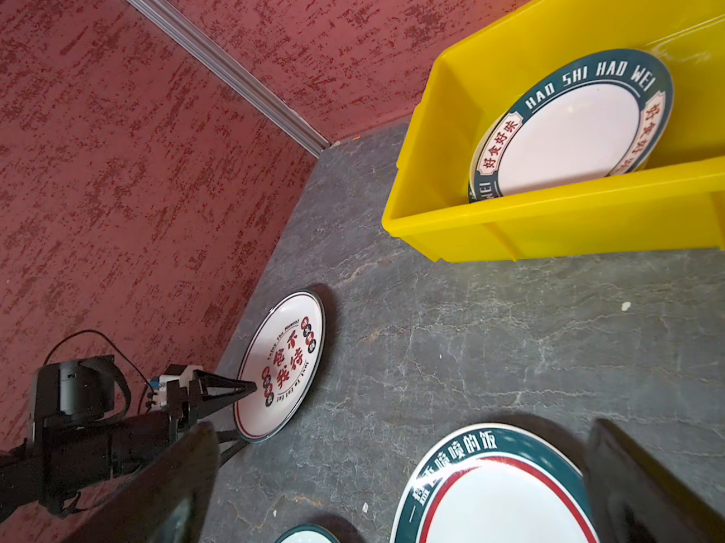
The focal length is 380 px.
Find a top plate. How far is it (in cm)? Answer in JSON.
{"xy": [582, 127], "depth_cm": 33.8}
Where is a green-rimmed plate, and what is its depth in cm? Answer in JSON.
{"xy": [493, 507], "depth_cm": 27.5}
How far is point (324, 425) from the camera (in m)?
0.440
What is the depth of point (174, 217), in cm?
70.9
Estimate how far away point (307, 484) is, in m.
0.414
